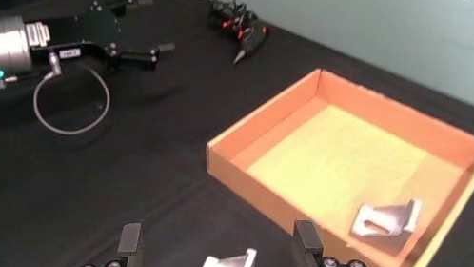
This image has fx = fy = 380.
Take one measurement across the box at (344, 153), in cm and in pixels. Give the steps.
Actual size ≈ 20.3 cm
Edges: (272, 99), (447, 232)
Size in pixels = √((447 - 272)² + (232 - 99)²) = 220 px
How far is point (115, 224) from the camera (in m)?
0.34
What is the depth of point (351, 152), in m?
0.41
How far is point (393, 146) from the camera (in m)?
0.42
